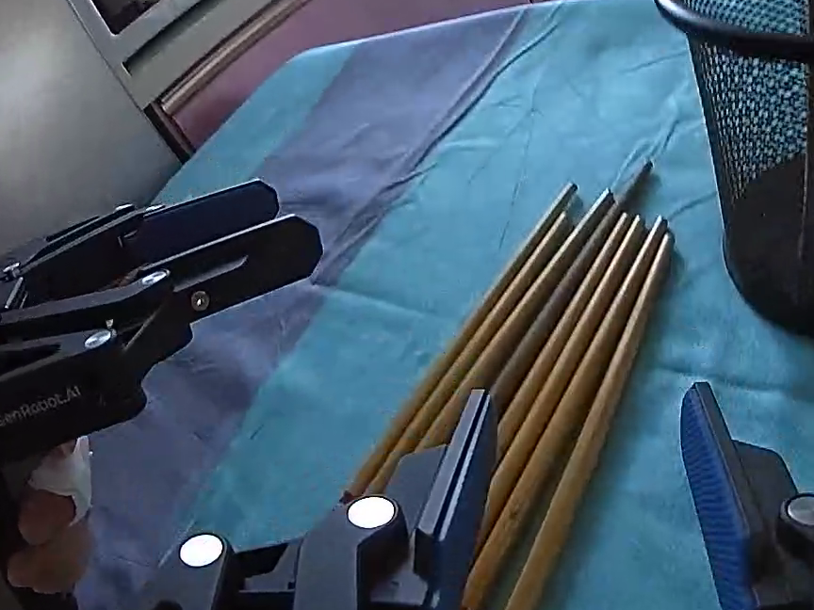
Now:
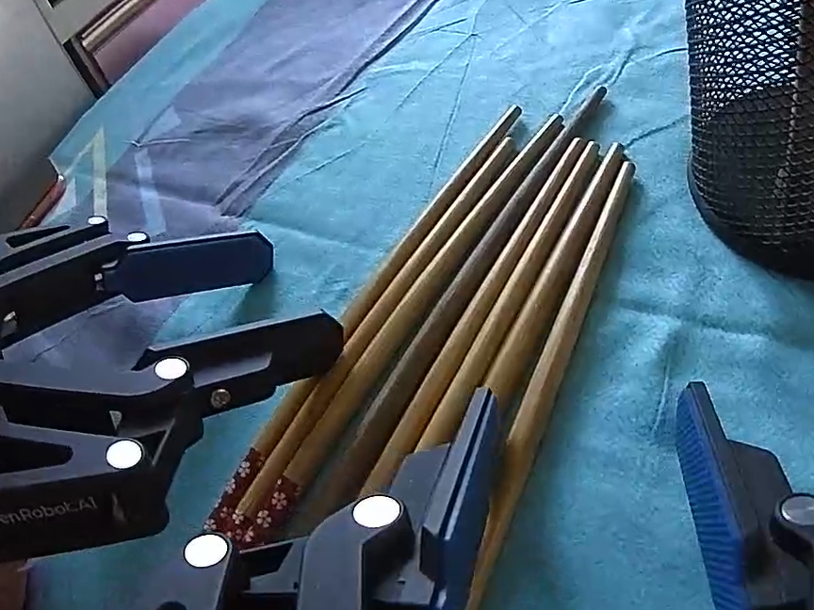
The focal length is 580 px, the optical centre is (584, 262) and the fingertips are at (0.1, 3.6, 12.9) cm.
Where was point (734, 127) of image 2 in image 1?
[754, 204]
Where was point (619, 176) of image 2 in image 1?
[661, 248]
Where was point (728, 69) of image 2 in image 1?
[746, 153]
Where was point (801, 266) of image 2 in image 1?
out of view
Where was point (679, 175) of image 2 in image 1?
[715, 245]
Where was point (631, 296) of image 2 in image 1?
[669, 359]
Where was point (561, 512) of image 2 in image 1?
[600, 546]
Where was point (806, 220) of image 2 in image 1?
out of view
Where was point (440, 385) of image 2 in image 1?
[503, 442]
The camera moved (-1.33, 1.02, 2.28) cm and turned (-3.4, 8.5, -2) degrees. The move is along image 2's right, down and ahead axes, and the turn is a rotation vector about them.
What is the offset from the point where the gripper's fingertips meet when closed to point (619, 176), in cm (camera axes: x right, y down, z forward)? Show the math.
Match in image 1: (661, 248)
Lens distortion: small
Corrected for the turn = (661, 248) rotated by (3.4, -8.5, 2) degrees = (576, 215)
Shift in x = 576 - 619 = -43 px
Pixels from centre = 576 - 584 = -8 px
Depth = (focal length * move right - pixels from centre * move ahead) / shift = (580 * (-1.33) - (-8) * 2.28) / (-43) = (-771.4 - (-18.24)) / (-43) = -753.16 / (-43) = 17.5 cm
Right of the camera = (x - centre x) * depth / focal length = (619 - 584) * 17.5 / 580 = 1.1 cm
Down from the camera = (y - centre y) * depth / focal length = (176 - 262) * 17.5 / 580 = -2.6 cm
From the fingertips = (right, down, depth) - fingertips = (1.1, -2.6, 17.5) - (0.1, 3.6, 12.9) = (1.0, -6.2, 4.6) cm
Would closing now pinch that exact spot? no
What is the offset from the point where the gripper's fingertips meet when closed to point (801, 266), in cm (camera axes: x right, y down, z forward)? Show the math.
Match in image 1: out of view, so can't triangulate
Depth by eye ~ 14.4 cm
Right of the camera ~ 5.7 cm
Down from the camera ~ 0.1 cm
From the fingertips = (right, down, depth) - fingertips = (5.7, 0.1, 14.4) - (0.1, 3.6, 12.9) = (5.6, -3.5, 1.5) cm
Would closing now pinch that exact spot? no
